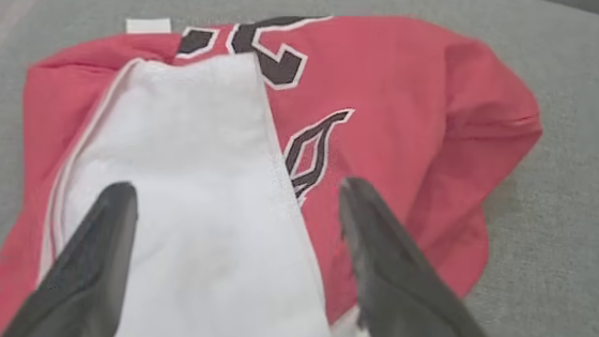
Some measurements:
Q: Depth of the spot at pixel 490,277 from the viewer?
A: 9.5 inches.
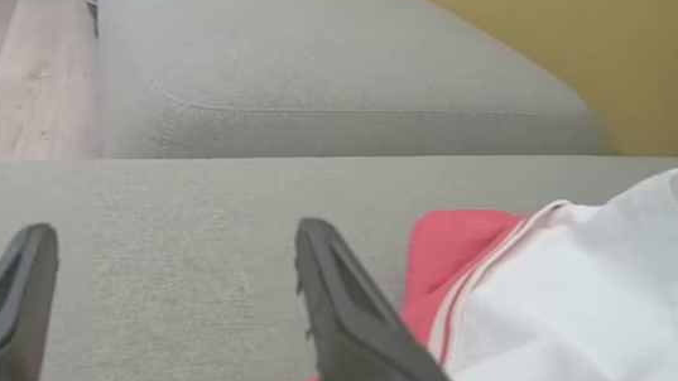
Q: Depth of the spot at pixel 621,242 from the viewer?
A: 9.5 inches.
